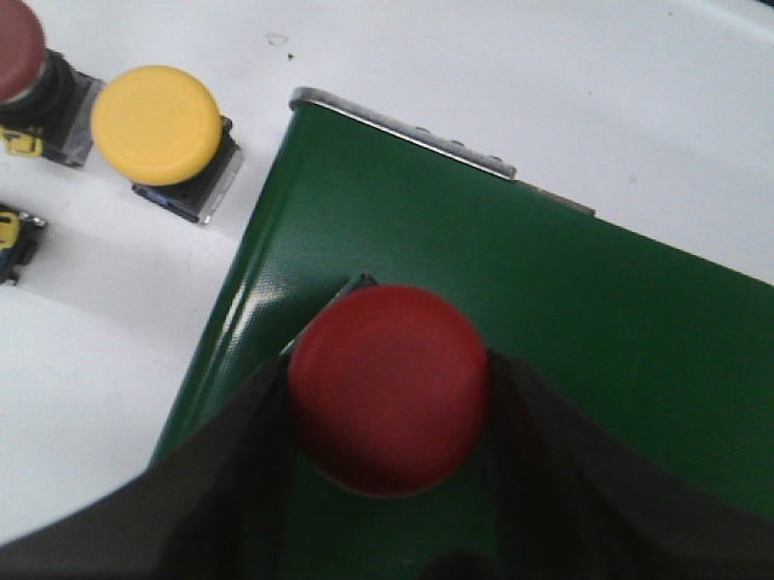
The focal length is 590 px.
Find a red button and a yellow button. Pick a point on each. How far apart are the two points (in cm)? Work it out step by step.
Red button: pixel (388, 377), depth ≈ 11.5 cm
Yellow button: pixel (154, 117), depth ≈ 18.5 cm
Offset across the image ≈ 9.9 cm
Depth offset = 18.5 − 11.5 = 7.0 cm
Distance = √(offset across the image² + depth offset²) = √(9.9² + 7.0²) = 12.1 cm
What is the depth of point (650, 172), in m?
0.290
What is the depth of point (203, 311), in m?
0.253
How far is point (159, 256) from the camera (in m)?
0.253
